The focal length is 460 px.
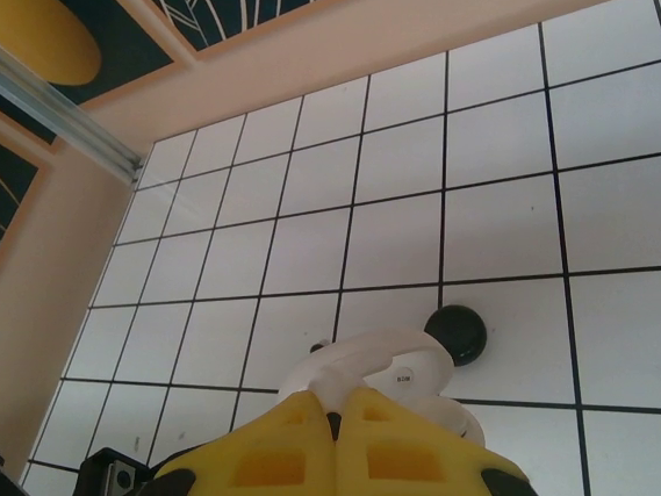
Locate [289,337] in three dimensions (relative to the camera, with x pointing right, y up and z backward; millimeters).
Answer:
(-41, -89, -456)

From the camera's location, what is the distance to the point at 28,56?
0.643 m

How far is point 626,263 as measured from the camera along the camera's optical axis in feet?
1.121

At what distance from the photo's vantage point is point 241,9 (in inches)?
21.33

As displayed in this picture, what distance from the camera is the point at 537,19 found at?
0.500 metres

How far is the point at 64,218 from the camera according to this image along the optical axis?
28.05 inches

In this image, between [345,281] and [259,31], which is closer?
[345,281]

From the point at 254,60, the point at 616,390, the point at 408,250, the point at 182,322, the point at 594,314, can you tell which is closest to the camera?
the point at 616,390

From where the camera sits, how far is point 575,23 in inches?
18.45

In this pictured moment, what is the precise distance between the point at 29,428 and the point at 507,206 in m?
0.641

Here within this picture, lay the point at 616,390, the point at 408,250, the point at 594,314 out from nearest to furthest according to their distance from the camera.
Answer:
1. the point at 616,390
2. the point at 594,314
3. the point at 408,250

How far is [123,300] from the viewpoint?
0.616 m

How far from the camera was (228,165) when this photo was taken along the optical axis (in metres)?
0.643

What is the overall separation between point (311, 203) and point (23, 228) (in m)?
0.445

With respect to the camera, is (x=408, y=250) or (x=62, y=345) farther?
(x=62, y=345)

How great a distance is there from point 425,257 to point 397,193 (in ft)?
0.277

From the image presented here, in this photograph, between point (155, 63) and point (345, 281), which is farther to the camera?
point (155, 63)

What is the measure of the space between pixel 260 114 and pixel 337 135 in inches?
6.22

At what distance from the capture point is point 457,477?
0.199 ft

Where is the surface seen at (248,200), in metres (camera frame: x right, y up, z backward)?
(-0.106, 0.061, -0.588)

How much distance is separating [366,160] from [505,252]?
19.7 centimetres

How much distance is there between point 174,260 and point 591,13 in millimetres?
551

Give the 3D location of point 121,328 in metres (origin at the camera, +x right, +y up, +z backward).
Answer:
(-0.272, -0.104, -0.590)
